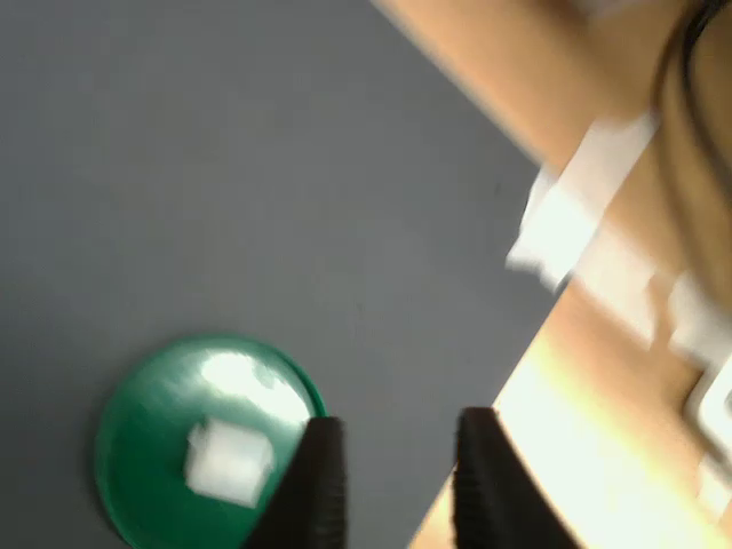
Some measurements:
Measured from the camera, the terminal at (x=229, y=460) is 0.255 m away.
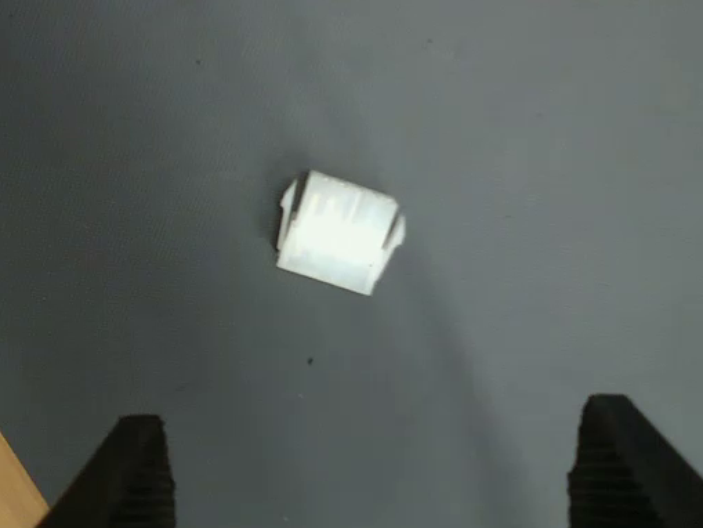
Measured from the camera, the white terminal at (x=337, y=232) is 0.203 m away.
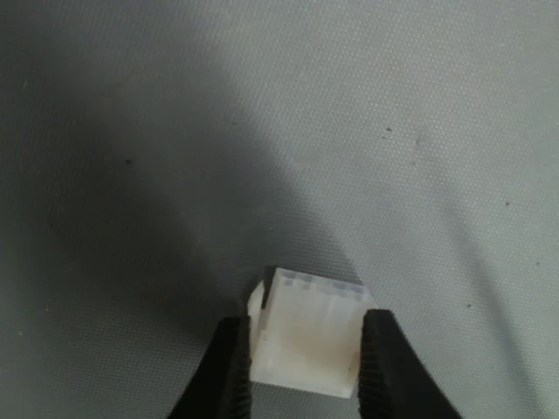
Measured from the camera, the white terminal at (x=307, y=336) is 0.121 m away.
